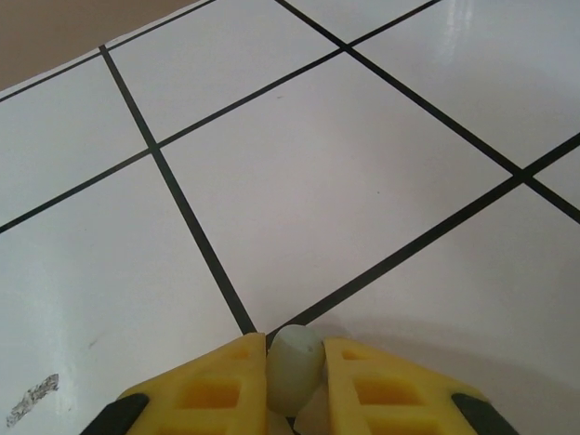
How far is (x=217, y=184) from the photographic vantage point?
0.141 metres

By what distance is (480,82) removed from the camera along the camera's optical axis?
146mm

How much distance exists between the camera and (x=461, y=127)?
13.5cm

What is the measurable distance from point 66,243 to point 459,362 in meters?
0.138

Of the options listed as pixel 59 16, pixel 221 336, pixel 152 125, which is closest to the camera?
pixel 221 336

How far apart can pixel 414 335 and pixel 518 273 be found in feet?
0.114

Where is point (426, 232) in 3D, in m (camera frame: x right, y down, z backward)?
(0.042, 0.005, -0.114)

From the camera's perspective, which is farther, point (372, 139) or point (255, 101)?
point (255, 101)

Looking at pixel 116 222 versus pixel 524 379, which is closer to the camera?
pixel 524 379

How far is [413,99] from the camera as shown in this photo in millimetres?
147

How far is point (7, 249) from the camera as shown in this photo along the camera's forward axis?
141 millimetres

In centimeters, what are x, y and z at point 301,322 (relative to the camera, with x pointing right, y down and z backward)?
(0.3, 3.0, -10.6)

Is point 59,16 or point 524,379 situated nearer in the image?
point 524,379

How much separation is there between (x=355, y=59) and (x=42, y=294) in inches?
6.25

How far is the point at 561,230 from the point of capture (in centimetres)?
10.7

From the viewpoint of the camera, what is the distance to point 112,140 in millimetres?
167

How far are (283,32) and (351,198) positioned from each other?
114 millimetres

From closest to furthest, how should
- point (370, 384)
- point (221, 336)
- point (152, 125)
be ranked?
point (370, 384) < point (221, 336) < point (152, 125)

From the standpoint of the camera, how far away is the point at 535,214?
0.111 metres

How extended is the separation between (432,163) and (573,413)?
80 mm

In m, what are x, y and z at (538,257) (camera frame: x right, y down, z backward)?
(0.071, 0.011, -0.104)

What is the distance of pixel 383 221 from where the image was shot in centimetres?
11.9

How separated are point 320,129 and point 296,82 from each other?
0.110 feet
